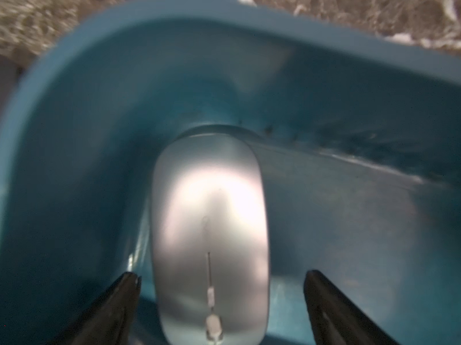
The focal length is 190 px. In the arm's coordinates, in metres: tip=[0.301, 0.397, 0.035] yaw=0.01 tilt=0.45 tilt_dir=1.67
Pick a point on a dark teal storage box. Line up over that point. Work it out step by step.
Dark teal storage box: pixel (371, 118)
Where the gripper would land: (221, 265)
Error right in the image ≈ 0.057 m
Error up in the image ≈ 0.070 m
Image right, in the arm's axes = (cos(yaw), sin(yaw)) = (cos(0.01), sin(0.01)) = (1.000, 0.010)
Image up, in the arm's axes = (-sin(yaw), cos(yaw)) = (-0.010, 1.000)
Move = error right × image right + error up × image up = 0.057 × (1.000, 0.010) + 0.070 × (-0.010, 1.000) = (0.056, 0.071) m
Goal = tip + move = (0.301, 0.397) + (0.056, 0.071) = (0.357, 0.468) m
Length of the move = √(0.056² + 0.071²) = 0.090 m
Lined up to begin with (within 0.02 m)? 0.090 ≥ 0.02, so no
